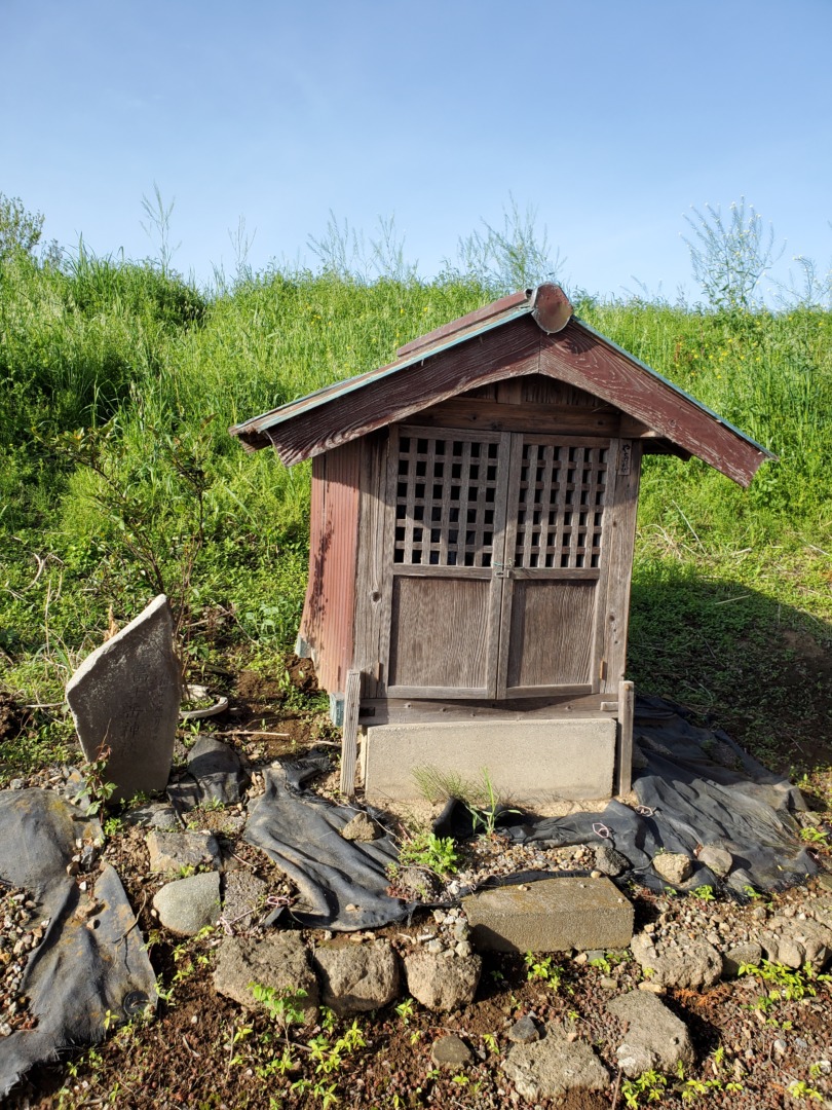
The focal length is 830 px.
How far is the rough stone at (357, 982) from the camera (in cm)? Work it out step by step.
Edges: (320, 976), (400, 976)
Real span ≈ 19.1 cm
Span in the image = 400 - 320 = 80 px
Distance = focal length * real span / span in the image = 830 * 19.1 / 80 = 198.2 cm
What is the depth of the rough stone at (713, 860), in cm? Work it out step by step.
Edges: (700, 848), (729, 872)
Real span ≈ 11.3 cm
Span in the image = sqrt((729 - 700)^2 + (872 - 848)^2) = 38 px
Distance = focal length * real span / span in the image = 830 * 11.3 / 38 = 246.8 cm
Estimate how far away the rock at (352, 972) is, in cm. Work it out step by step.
Edges: (320, 975), (400, 975)
Real span ≈ 19.3 cm
Span in the image = 400 - 320 = 80 px
Distance = focal length * real span / span in the image = 830 * 19.3 / 80 = 200.2 cm
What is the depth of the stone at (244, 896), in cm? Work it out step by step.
Edges: (244, 871), (244, 930)
Real span ≈ 15.7 cm
Span in the image = 930 - 871 = 59 px
Distance = focal length * real span / span in the image = 830 * 15.7 / 59 = 220.9 cm
